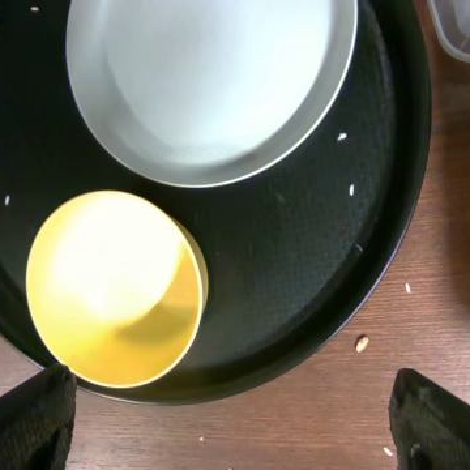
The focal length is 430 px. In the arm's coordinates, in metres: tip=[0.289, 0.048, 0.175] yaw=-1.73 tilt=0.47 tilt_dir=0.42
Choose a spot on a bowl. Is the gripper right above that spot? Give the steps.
Bowl: pixel (116, 278)
Where the gripper would land: (308, 278)
Gap right in the image: about -0.134 m
Gap up in the image: about -0.004 m
Image right, in the arm's axes = (cos(yaw), sin(yaw)) = (cos(-1.73), sin(-1.73)) = (-0.159, -0.987)
Image up, in the arm's axes = (-sin(yaw), cos(yaw)) = (0.987, -0.159)
Move = gap right * image right + gap up * image up = -0.134 * (-0.159, -0.987) + (-0.004) * (0.987, -0.159) = (0.017, 0.133) m
Target = tip + move = (0.289, 0.048) + (0.017, 0.133) = (0.306, 0.181) m
Length of the move = sqrt(0.017^2 + 0.133^2) = 0.134 m
Lined up (within 0.02 m)? 0.134 >= 0.02, so no
